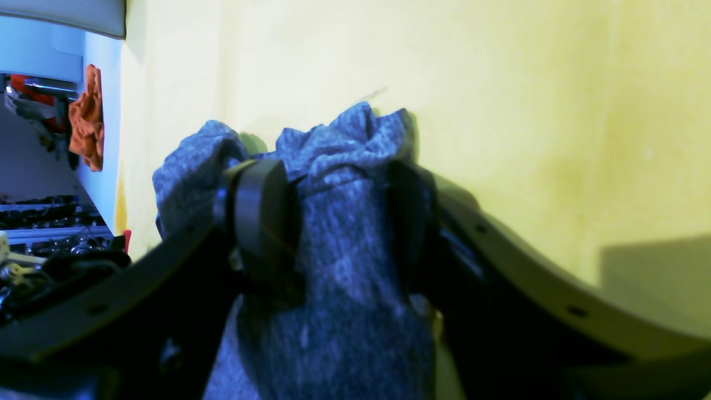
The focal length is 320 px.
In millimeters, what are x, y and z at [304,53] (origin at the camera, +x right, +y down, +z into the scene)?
(-26, -76, 162)

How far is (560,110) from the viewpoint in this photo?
86 mm

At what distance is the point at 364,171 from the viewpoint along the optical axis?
99 millimetres

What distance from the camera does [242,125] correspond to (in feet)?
0.693

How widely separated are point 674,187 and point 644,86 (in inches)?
0.96

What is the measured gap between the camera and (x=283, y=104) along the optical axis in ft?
0.580

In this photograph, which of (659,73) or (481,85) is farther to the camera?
(481,85)

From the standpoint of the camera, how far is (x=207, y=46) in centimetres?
24.7

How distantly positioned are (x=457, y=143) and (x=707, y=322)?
74 mm

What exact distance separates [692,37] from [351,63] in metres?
0.107

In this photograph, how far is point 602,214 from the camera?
81 millimetres

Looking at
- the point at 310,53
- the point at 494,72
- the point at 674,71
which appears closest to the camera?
the point at 674,71

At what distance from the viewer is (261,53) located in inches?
7.51

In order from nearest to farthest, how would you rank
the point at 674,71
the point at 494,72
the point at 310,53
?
the point at 674,71
the point at 494,72
the point at 310,53

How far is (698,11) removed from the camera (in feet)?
0.217

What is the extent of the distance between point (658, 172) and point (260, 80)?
0.618 ft

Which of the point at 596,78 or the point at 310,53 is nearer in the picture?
the point at 596,78

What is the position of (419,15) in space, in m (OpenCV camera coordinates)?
(0.023, -0.068, 0.115)

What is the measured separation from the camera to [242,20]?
20.7 cm

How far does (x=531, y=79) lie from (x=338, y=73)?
0.084 metres

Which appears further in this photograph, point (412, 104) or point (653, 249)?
point (412, 104)

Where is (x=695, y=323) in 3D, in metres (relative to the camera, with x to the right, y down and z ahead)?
(0.076, 0.028, 0.070)

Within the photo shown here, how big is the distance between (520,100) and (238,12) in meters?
0.198
